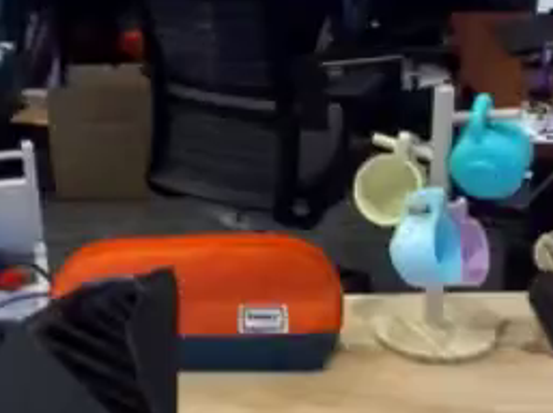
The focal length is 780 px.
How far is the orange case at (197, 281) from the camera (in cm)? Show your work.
True span ≈ 10.8 cm
Opposite edges: (197, 233), (197, 368)
Span in pixels = 368 - 233 = 135 px
Depth = focal length * true span / span in pixels = 780 * 10.8 / 135 = 62.4 cm
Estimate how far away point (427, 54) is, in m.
3.377
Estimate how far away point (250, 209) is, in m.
2.077
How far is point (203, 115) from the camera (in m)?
2.100
